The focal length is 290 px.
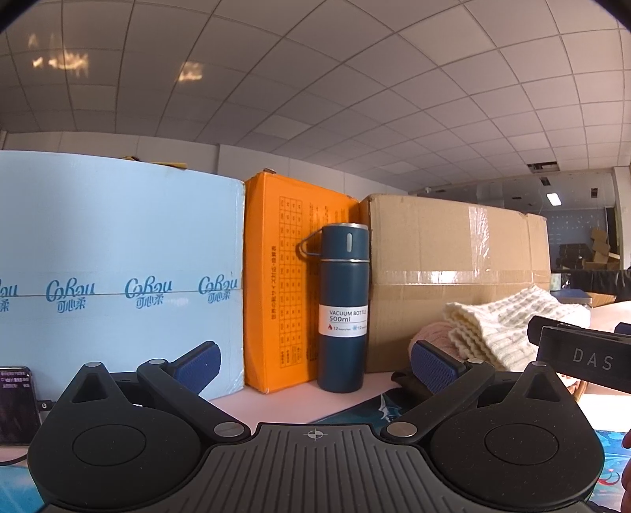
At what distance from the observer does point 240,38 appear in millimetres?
1638

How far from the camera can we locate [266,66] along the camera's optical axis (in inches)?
80.26

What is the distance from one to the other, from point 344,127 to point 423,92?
1163 mm

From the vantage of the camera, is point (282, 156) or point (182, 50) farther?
point (282, 156)

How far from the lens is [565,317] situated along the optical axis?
9.77 inches

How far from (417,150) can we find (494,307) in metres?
4.038

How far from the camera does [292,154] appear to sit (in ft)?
13.627

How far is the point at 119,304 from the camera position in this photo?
23.6 cm

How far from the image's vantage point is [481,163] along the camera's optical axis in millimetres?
3849

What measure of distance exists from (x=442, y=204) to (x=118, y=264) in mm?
453

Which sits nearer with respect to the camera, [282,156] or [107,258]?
[107,258]

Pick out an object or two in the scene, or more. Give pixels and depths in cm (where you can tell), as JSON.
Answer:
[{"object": "phone", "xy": [16, 403]}, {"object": "orange box", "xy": [284, 284], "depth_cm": 36.5}, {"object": "taped brown carton", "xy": [454, 276], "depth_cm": 43.1}, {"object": "blue vacuum bottle", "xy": [343, 308], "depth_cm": 35.2}, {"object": "light blue box", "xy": [118, 268], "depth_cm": 23.6}]

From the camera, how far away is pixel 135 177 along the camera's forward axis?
0.244 metres

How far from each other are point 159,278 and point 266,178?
174mm

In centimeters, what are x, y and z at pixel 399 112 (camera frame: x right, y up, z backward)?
(90.6, 174.4, -279.0)

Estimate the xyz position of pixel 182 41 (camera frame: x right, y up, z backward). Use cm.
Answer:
(-102.7, 176.1, -155.0)

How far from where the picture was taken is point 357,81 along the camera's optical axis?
2.261m

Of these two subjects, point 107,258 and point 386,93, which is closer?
point 107,258
